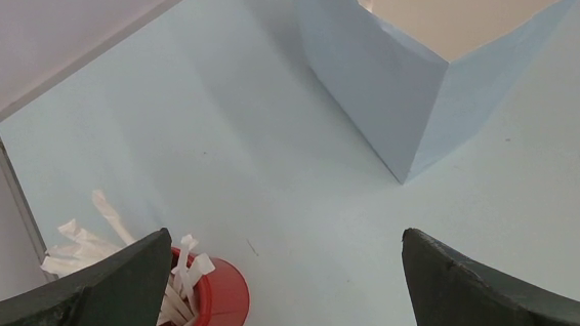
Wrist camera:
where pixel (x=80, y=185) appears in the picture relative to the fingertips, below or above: Above.
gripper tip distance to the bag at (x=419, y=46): 16 centimetres.
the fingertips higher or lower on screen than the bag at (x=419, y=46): Lower.
